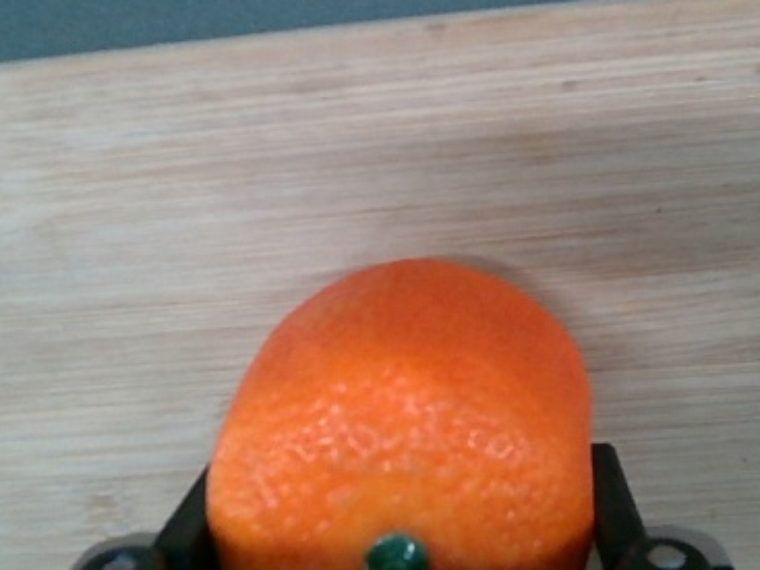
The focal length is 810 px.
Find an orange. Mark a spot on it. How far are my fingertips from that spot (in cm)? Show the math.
Where the fingertips would meet: at (417, 517), depth ~ 16.4 cm
Orange: at (400, 469), depth ~ 11.5 cm
Ahead = object depth - fingertip depth = 11.5 - 16.4 = -4.9 cm
Right of the fingertips ~ 0.1 cm
Down from the fingertips ~ -2.5 cm
Distance = sqrt(ahead**2 + right**2 + down**2) = sqrt((-4.9)**2 + 0.1**2 + (-2.5)**2) = 5.5 cm
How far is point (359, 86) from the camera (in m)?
0.15
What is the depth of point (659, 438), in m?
0.17
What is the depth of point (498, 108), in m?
0.15
